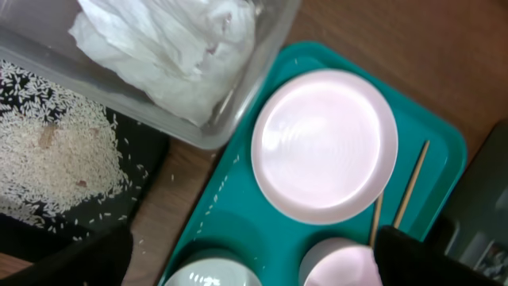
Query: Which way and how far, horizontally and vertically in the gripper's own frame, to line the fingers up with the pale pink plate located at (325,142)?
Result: 9.0 centimetres to the right; 7.1 centimetres down.
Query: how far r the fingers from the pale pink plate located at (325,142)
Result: 25.3 centimetres.
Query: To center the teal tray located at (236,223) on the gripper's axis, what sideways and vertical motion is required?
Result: 2.3 centimetres to the left; 16.3 centimetres down.
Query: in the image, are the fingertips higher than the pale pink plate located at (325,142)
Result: No.
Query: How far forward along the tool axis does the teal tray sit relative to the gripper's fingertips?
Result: 17.9 centimetres.
